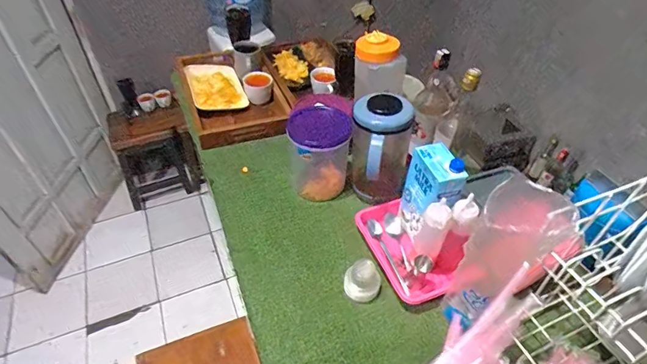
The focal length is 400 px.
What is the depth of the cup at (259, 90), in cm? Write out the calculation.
Endpoints: (257, 71), (257, 105)
Physical size ≈ 9.8 cm
Apparent size = 105 − 71 = 34 px
Distance from the camera = focal length × physical size ÷ apparent size = 400 × 9.8 ÷ 34 = 115.3 cm
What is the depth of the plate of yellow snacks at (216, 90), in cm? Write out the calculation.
Endpoints: (183, 68), (249, 105)
Physical size ≈ 22.3 cm
Apparent size = √((249 − 183)² + (105 − 68)²) = 76 px
Distance from the camera = focal length × physical size ÷ apparent size = 400 × 22.3 ÷ 76 = 117.4 cm
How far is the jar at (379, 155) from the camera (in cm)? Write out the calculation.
Endpoints: (384, 92), (382, 203)
Physical size ≈ 23.5 cm
Apparent size = √((384 − 382)² + (203 − 92)²) = 111 px
Distance from the camera = focal length × physical size ÷ apparent size = 400 × 23.5 ÷ 111 = 84.7 cm
